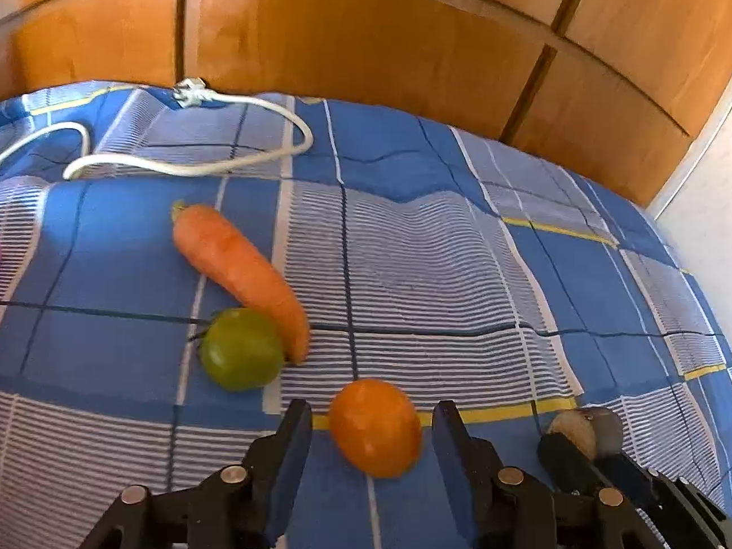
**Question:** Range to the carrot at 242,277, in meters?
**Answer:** Roughly 0.148 m

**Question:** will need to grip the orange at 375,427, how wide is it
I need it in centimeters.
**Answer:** Roughly 3.2 cm

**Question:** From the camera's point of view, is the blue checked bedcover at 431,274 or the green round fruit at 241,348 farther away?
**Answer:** The blue checked bedcover

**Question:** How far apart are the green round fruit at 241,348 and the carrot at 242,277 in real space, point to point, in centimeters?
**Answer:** Roughly 4.0 cm

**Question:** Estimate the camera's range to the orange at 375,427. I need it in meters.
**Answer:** Roughly 0.117 m

